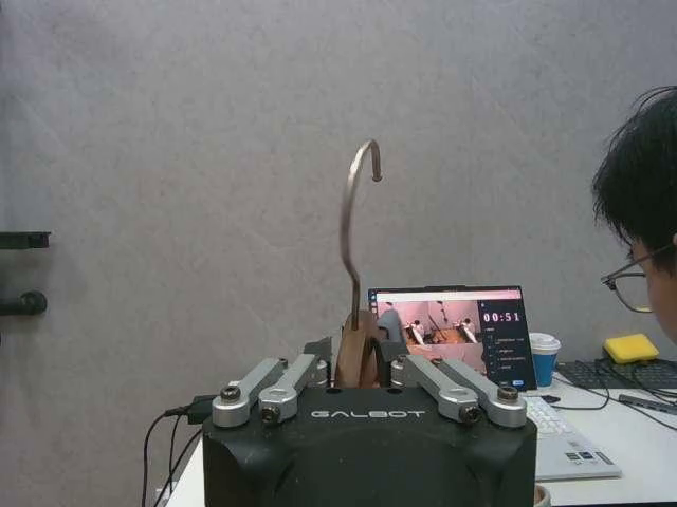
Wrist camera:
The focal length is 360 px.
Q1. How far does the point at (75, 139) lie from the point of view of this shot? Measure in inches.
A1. Looks like 32 inches.

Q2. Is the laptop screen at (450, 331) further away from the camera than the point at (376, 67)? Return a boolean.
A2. False

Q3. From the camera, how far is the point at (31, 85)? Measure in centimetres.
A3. The point at (31, 85) sits about 81 centimetres away.

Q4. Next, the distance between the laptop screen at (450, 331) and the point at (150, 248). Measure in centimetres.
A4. ~69 centimetres

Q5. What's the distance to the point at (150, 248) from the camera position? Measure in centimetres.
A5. Its depth is about 85 centimetres.

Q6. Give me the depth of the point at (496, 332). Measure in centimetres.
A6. About 74 centimetres from the camera.

